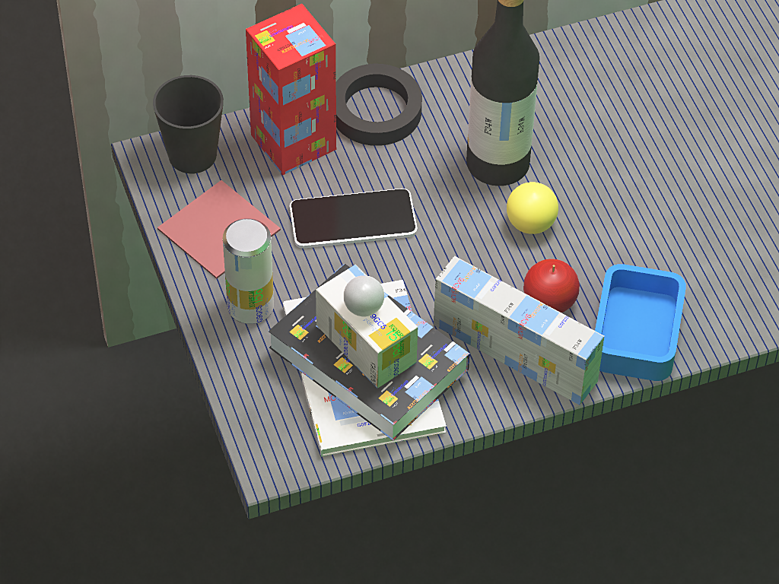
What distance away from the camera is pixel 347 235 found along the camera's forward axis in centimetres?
281.5

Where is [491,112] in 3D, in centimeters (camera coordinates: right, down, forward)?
(11.6, -20.5, 276.9)

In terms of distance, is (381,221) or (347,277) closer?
(347,277)

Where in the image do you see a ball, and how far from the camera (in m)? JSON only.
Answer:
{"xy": [364, 296], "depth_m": 2.582}

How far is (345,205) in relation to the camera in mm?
2841

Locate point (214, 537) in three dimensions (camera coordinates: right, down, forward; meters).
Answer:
(-0.240, 0.337, 3.333)

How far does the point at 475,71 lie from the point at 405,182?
0.637 feet

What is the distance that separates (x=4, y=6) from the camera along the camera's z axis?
391.5cm

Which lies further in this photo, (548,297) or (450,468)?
(450,468)

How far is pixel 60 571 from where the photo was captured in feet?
10.82

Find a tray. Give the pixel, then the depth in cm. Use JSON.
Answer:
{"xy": [640, 321], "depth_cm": 275.4}

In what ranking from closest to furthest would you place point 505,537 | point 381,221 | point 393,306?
1. point 393,306
2. point 381,221
3. point 505,537

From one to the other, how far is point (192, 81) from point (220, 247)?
0.662 feet

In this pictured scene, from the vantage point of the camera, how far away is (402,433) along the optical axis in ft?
8.68

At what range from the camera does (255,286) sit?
2.69 m

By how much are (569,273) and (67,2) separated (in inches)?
27.97

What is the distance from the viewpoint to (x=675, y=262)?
110.53 inches

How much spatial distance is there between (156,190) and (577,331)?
553mm

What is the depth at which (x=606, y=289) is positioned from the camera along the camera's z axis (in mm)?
2738
